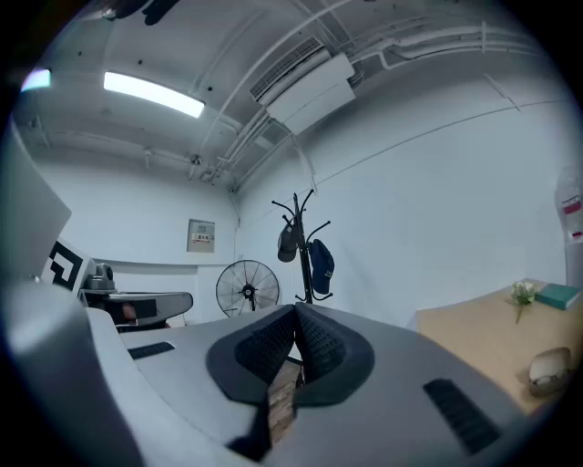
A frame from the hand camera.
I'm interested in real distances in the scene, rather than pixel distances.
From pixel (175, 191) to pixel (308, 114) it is 2.57 meters.
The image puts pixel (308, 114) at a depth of 1.36 meters.
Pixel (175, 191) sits 2.06 meters from the camera.
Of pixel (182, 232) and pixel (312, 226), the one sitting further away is pixel (182, 232).
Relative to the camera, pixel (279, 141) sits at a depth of 2.04 meters.
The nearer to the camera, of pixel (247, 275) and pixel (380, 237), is pixel (380, 237).
